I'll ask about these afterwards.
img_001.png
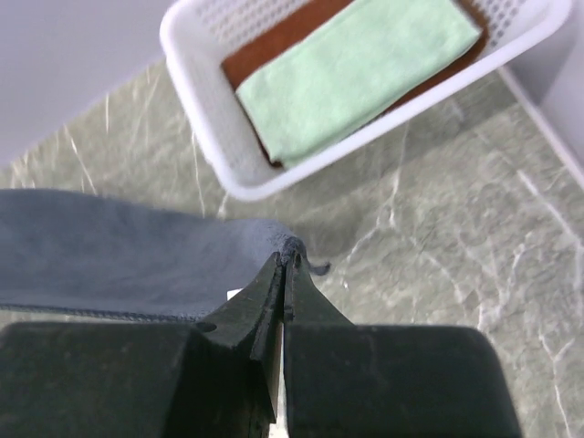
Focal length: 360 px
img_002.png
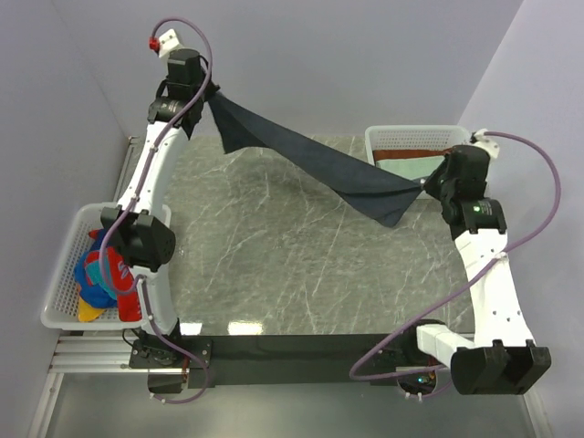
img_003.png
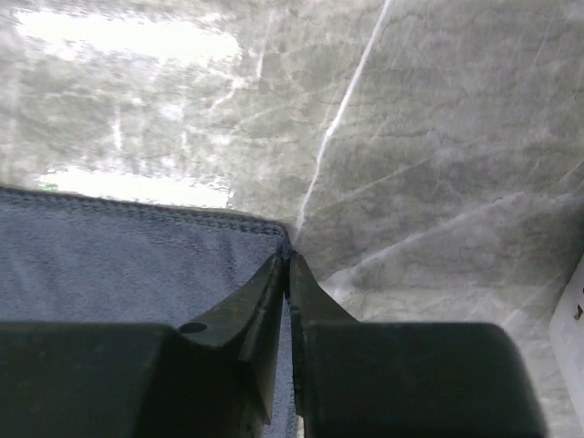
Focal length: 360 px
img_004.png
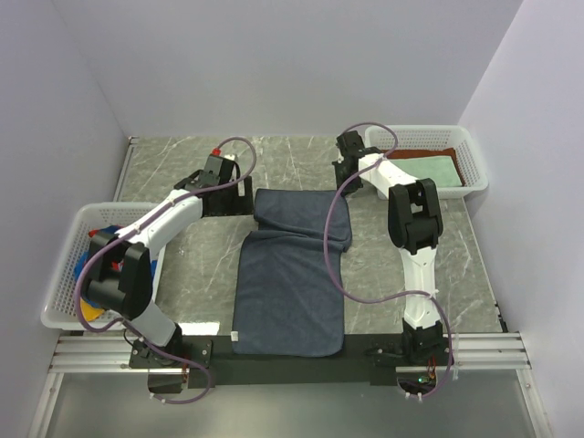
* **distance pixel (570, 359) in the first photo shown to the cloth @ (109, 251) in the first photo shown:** 543 mm
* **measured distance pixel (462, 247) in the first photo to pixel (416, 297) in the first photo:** 74 mm
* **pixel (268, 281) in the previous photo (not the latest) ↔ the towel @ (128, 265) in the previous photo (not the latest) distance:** 79 mm
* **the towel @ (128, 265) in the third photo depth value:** 155 mm
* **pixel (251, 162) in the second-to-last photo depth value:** 135 mm
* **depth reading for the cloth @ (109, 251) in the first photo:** 483 mm
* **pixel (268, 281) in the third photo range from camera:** 109 mm
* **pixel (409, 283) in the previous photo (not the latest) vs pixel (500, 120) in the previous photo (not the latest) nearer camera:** pixel (500, 120) in the previous photo (not the latest)
